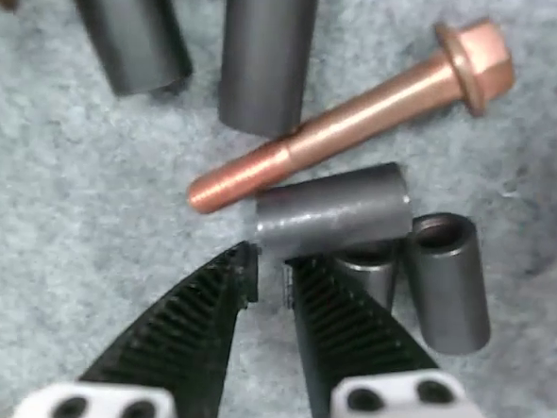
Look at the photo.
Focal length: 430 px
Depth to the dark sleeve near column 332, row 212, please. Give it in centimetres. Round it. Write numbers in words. ten centimetres
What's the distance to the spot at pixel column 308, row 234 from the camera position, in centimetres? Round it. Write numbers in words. ten centimetres
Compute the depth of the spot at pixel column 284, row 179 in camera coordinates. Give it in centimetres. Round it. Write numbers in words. ten centimetres
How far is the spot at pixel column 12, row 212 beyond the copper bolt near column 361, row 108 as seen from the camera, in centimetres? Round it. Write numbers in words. three centimetres
